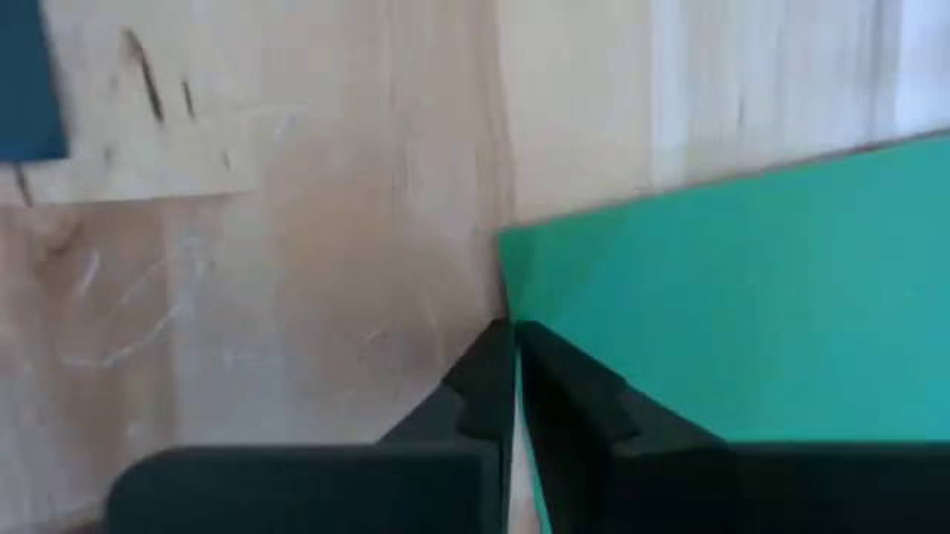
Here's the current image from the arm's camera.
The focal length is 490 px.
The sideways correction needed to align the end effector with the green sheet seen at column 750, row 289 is 7 centimeters to the right.
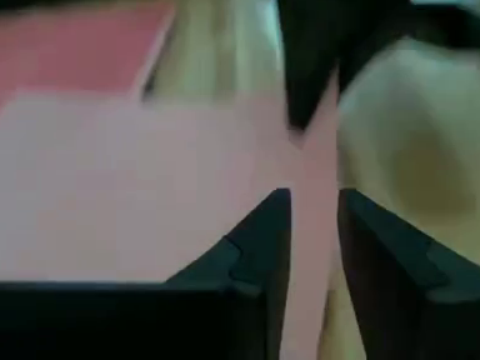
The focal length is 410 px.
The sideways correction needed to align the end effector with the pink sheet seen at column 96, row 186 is 14 centimeters to the left.
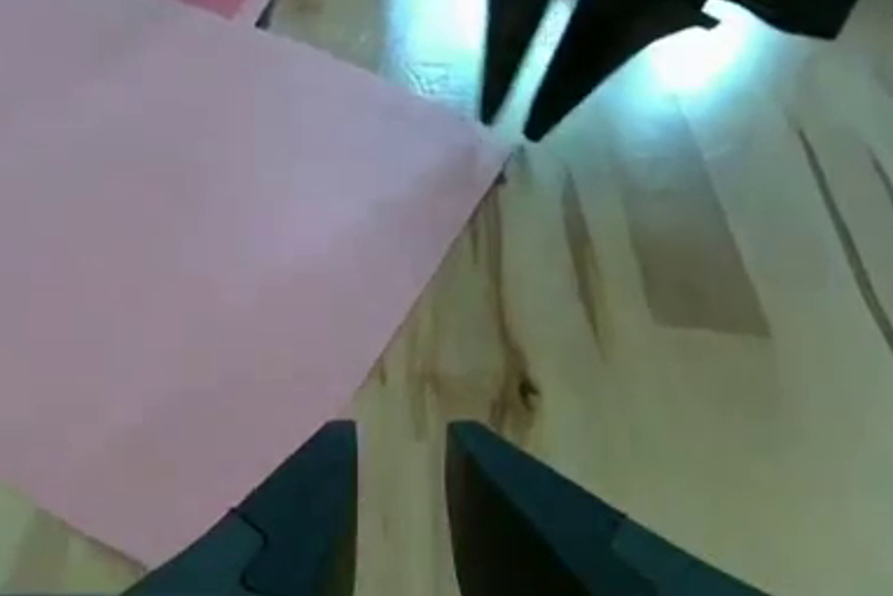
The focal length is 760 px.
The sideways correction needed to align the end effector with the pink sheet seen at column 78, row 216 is 11 centimeters to the left.
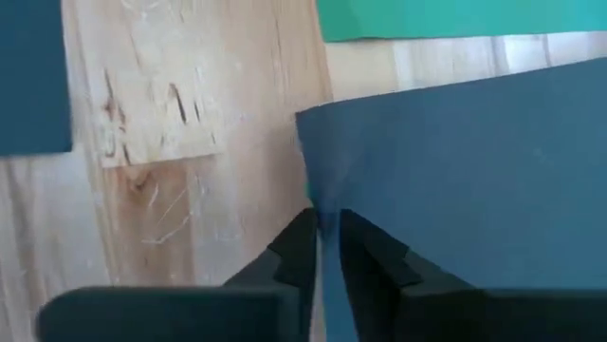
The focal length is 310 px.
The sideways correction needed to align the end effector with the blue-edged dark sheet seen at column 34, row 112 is 10 centimeters to the left.
